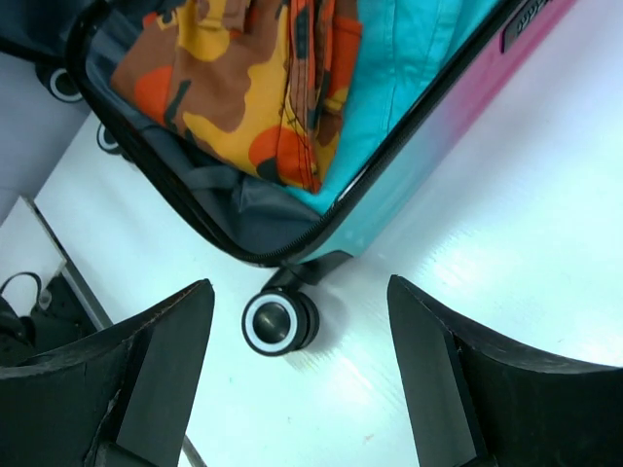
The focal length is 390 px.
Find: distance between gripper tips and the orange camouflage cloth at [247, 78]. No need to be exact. 223 mm
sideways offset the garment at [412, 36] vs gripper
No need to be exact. 78 mm right
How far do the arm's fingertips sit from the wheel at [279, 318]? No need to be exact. 166 mm
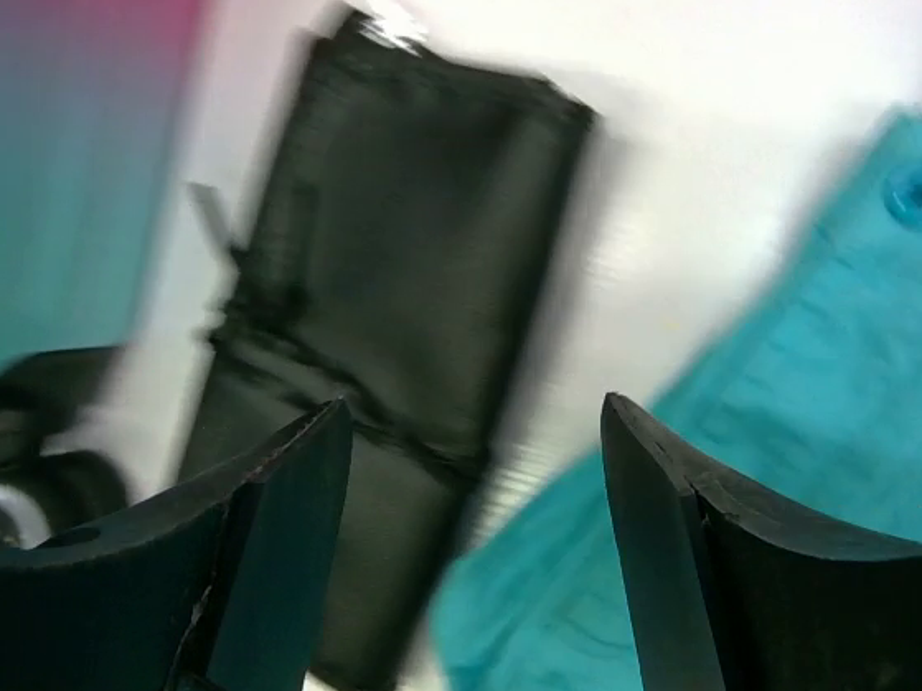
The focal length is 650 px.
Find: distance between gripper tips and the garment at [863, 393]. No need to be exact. 112 mm
